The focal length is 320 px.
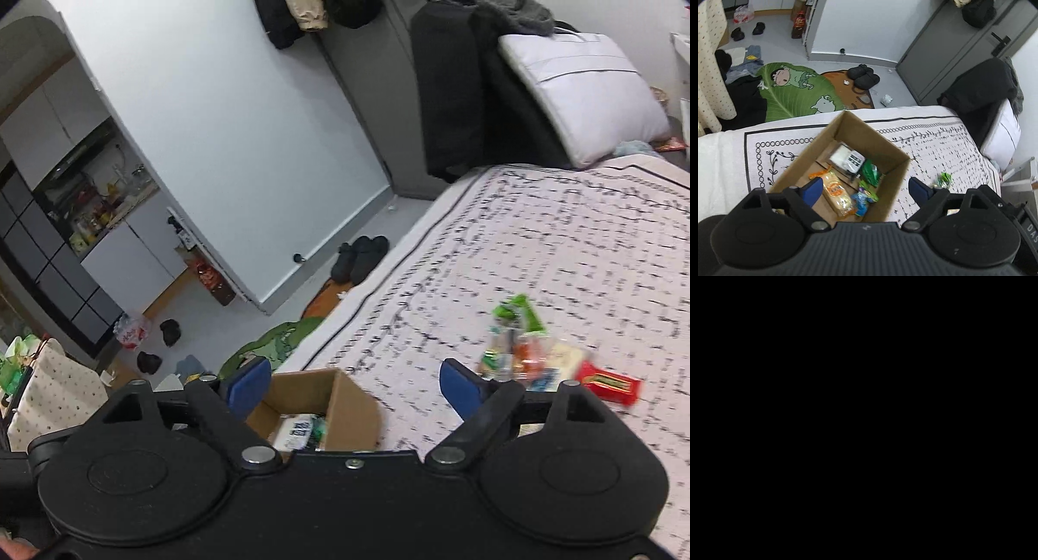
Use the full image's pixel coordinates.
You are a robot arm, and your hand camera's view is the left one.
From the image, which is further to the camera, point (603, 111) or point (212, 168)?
point (212, 168)

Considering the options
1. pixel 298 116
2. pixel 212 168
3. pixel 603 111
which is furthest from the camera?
pixel 298 116

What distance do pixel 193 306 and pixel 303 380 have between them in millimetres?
1882

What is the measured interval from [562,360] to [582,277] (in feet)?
0.426

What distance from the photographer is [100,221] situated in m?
2.049

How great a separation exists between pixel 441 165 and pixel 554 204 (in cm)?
25.4

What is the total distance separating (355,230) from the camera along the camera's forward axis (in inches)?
63.66

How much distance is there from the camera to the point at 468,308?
38.7 centimetres

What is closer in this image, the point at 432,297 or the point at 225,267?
the point at 432,297

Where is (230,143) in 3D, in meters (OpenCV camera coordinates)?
(-0.464, -0.556, 1.179)

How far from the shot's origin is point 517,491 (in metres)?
0.041

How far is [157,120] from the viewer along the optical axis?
97.8 cm

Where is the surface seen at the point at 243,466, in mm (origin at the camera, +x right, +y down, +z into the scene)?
(-20, 35, 52)

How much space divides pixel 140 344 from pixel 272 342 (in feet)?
4.414

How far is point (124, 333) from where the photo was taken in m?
1.893

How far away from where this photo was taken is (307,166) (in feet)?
4.596

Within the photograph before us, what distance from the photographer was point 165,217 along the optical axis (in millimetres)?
2123
